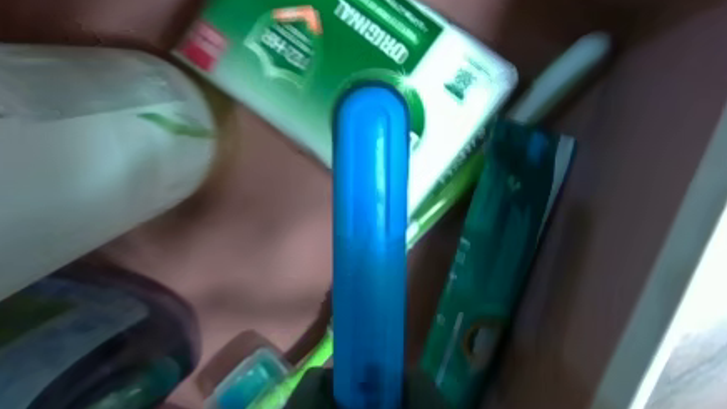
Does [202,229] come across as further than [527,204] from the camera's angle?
Yes

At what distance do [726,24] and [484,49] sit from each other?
0.063 metres

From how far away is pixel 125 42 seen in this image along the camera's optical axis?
18.7cm

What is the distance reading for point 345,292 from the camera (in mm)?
75

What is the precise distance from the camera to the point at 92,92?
0.393 feet

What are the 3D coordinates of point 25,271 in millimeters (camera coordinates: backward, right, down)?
(-100, -63, 13)

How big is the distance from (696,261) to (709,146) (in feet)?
0.069

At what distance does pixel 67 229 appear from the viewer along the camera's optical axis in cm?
10.7

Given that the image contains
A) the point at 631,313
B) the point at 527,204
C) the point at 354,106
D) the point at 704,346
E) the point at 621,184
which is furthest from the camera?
the point at 704,346

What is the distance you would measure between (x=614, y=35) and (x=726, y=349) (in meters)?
0.113

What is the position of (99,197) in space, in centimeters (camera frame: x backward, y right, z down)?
(-11.5, -5.7, -0.1)

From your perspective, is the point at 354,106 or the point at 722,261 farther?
the point at 722,261

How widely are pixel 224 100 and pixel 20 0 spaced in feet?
0.269

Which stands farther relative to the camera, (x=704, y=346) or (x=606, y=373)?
(x=704, y=346)

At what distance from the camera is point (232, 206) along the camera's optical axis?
0.640 ft

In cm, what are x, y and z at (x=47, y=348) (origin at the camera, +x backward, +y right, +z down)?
(-15.9, -9.5, 4.3)

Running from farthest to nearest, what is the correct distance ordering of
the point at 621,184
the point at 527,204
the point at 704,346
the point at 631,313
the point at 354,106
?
the point at 704,346 → the point at 527,204 → the point at 621,184 → the point at 631,313 → the point at 354,106

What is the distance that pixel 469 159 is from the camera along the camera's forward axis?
16.7cm

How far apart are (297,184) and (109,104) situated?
0.257 ft

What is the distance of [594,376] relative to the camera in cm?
11.2

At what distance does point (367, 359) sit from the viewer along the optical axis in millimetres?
75

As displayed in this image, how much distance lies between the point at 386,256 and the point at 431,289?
0.399 feet

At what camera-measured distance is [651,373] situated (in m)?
0.096
